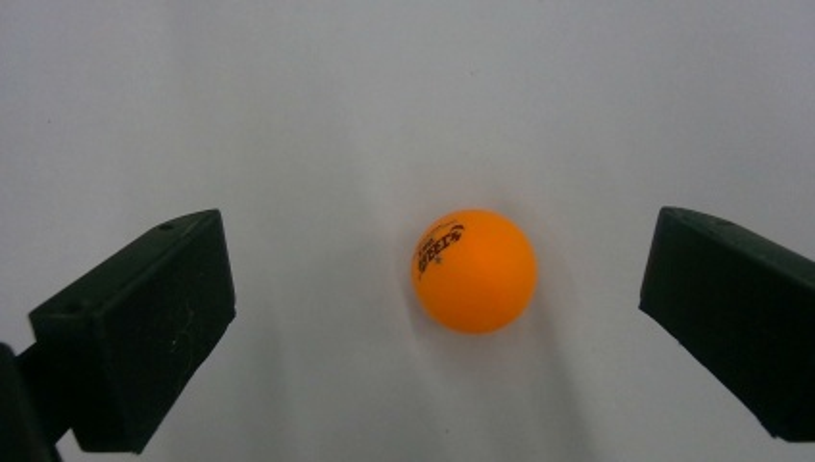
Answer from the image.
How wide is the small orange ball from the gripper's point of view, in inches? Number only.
1.5

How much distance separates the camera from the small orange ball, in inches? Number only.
4.7

